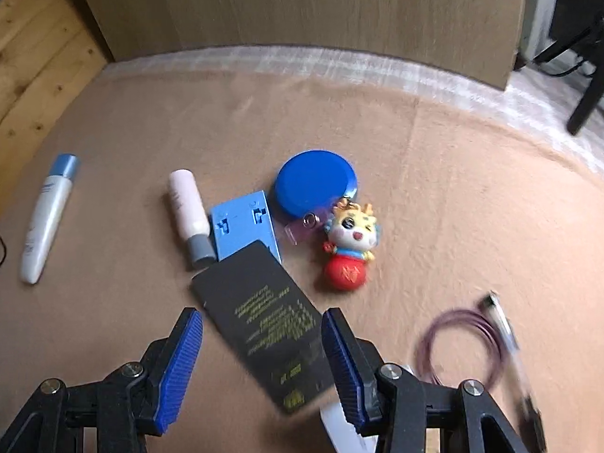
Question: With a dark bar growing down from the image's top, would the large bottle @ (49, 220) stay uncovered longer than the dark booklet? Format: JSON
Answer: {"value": "no"}

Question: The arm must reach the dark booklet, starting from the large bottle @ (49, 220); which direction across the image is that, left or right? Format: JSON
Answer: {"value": "right"}

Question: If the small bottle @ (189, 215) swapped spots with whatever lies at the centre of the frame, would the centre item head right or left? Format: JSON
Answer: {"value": "left"}

